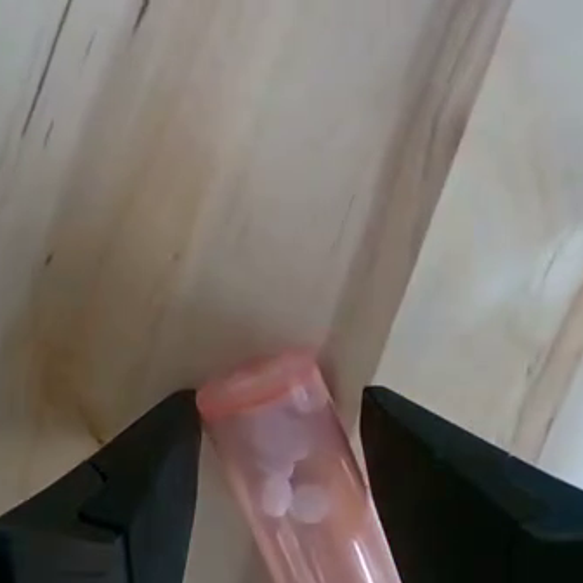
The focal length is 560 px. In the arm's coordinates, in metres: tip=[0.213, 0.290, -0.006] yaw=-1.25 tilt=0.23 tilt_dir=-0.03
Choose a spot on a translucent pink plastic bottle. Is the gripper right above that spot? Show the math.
Translucent pink plastic bottle: pixel (297, 491)
Spot straight below the gripper: (290, 409)
Gap right in the image ≈ 0.002 m
Gap up in the image ≈ -0.014 m
Image right, in the arm's axes = (cos(yaw), sin(yaw)) = (cos(-1.25), sin(-1.25)) = (0.315, -0.949)
Image up, in the arm's axes = (-sin(yaw), cos(yaw)) = (0.949, 0.315)
Move = gap right · image right + gap up · image up = 0.002 · (0.315, -0.949) + (-0.014) · (0.949, 0.315) = (-0.013, -0.006) m
Target = tip + move = (0.213, 0.290) + (-0.013, -0.006) = (0.200, 0.284) m
Distance to move = √((-0.013)² + (-0.006)²) = 0.014 m
Lined up (within 0.02 m)? 0.014 < 0.02, so yes
